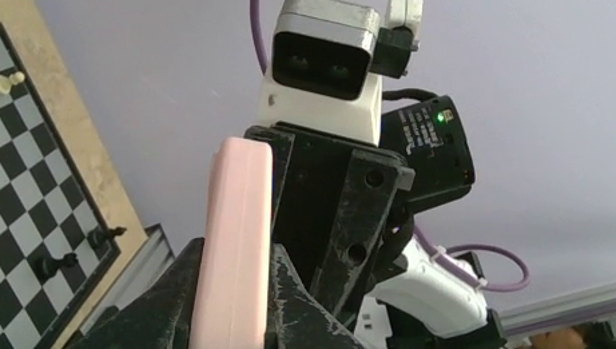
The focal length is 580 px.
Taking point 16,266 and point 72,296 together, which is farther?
point 72,296

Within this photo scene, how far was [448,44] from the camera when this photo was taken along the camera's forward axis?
76.9cm

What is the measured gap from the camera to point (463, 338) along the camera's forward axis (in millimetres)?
536

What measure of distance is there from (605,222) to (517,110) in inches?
7.92

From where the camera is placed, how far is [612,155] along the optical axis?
2.605 ft

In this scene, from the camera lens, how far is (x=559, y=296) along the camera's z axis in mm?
851

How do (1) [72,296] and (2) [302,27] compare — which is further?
(1) [72,296]

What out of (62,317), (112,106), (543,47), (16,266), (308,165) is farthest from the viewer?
(112,106)

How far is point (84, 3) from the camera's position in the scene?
77.6cm

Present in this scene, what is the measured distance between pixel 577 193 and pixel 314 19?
2.253ft

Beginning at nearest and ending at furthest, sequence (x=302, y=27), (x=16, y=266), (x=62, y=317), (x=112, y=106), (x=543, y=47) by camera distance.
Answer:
(x=302, y=27) < (x=16, y=266) < (x=62, y=317) < (x=543, y=47) < (x=112, y=106)

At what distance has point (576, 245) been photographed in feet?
2.727

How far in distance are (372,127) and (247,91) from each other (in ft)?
1.830

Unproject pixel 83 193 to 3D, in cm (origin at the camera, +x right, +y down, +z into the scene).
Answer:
(-27.7, 2.3, 69.0)

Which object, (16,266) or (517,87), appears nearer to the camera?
(16,266)

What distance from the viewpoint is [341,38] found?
23.5cm

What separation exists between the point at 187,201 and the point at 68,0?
33.6 cm

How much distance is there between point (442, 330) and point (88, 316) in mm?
396

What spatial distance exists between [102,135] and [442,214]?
51.3 centimetres

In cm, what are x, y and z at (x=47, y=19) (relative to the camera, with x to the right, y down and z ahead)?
(-37.1, -22.0, 78.3)

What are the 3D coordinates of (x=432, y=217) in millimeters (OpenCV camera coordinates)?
(176, 61, 840)

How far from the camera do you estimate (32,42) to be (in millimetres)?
718

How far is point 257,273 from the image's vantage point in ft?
0.337
